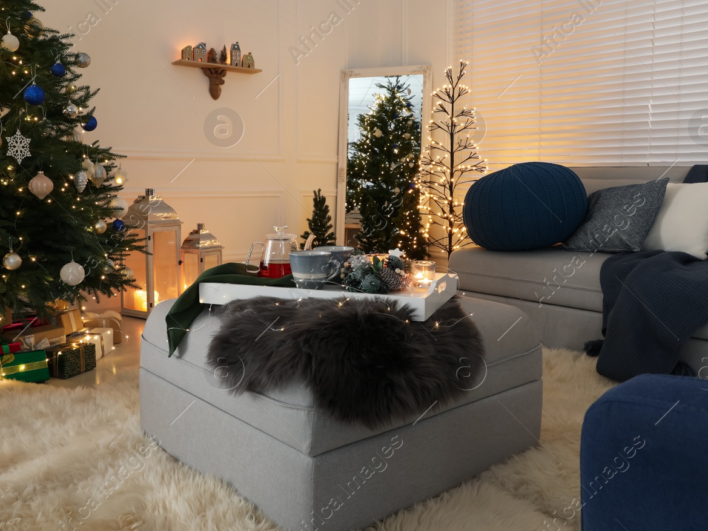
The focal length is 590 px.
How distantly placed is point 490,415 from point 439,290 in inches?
13.1

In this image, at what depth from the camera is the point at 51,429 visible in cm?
174

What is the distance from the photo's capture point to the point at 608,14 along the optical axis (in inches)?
144

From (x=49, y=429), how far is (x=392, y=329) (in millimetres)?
1141

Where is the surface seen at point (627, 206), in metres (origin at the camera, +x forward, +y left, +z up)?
(2.80, -1.28, 0.28)

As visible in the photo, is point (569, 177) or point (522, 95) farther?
point (522, 95)

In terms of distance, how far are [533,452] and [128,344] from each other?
81.0 inches

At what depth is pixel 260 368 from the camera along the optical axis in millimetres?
1207

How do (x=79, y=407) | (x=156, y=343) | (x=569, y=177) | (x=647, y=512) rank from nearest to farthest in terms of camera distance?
(x=647, y=512) < (x=156, y=343) < (x=79, y=407) < (x=569, y=177)

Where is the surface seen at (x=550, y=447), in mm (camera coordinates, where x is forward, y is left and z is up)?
(1634, -534, -493)

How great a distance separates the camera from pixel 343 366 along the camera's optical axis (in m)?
1.17

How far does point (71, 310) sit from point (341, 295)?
1.72 meters

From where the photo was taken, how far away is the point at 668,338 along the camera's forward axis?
2.11 metres

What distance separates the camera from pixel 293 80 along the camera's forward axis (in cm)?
449

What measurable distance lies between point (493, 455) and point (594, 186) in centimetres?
211

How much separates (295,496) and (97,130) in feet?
9.63

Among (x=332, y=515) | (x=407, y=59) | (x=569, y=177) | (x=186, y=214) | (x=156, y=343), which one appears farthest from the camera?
(x=407, y=59)

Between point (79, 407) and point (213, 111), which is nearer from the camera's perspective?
point (79, 407)

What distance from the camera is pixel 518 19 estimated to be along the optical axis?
409 centimetres

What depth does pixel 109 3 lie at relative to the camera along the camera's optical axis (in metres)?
3.42

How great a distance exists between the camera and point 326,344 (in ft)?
3.89

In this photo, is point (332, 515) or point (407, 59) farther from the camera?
point (407, 59)

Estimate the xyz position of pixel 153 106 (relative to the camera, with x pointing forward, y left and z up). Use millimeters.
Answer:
(3686, 1261, 1002)
